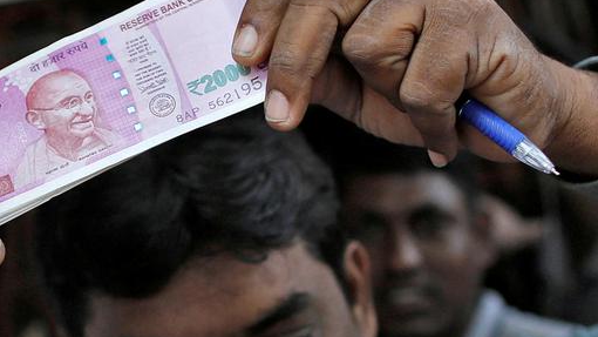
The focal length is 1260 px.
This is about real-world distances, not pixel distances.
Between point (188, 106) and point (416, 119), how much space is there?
0.24 meters

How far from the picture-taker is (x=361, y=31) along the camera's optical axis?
1285 millimetres

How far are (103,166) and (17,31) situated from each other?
1487 mm

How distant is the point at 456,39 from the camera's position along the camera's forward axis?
1.30 metres

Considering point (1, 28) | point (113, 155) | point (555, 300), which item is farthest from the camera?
point (555, 300)

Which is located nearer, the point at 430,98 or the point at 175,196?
the point at 430,98

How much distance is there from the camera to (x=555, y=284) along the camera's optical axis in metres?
3.35

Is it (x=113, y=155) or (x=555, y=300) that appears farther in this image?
(x=555, y=300)

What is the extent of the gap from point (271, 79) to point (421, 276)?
1.50 m

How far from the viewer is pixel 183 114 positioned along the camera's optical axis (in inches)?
50.2

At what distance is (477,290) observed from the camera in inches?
111

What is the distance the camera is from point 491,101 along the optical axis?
1.36 m

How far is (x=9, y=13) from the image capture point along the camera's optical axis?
264 cm

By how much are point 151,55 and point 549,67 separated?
44cm

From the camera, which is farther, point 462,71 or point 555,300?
point 555,300

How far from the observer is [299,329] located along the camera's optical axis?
5.87 feet

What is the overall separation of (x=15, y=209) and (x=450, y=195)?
1.63 metres

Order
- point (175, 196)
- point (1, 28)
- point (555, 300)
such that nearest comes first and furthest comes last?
point (175, 196)
point (1, 28)
point (555, 300)

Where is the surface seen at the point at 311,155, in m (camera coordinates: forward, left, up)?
(1.97, -0.02, 0.02)

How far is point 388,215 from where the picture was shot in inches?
108

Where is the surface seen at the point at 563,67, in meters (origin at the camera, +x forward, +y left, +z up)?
(1.44, -0.30, 0.11)

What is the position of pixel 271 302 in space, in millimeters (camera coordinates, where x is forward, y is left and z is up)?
(1773, 39, -189)

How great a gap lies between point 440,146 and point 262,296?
49 cm
